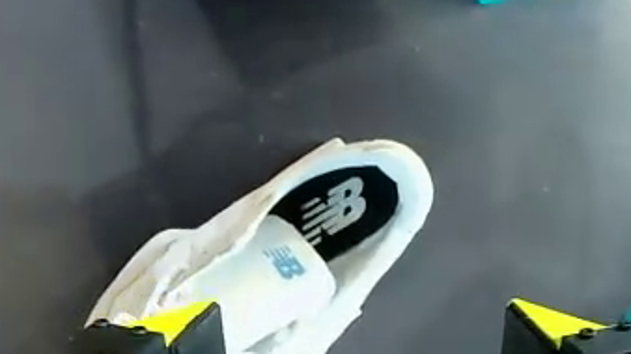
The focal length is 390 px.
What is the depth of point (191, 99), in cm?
28.8
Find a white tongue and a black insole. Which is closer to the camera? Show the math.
White tongue: pixel (273, 284), depth ≈ 20.6 cm
Black insole: pixel (340, 207), depth ≈ 23.8 cm
Compare the depths: 20.6 < 23.8
Answer: white tongue
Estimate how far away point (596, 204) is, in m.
0.388
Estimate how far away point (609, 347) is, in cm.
6.4
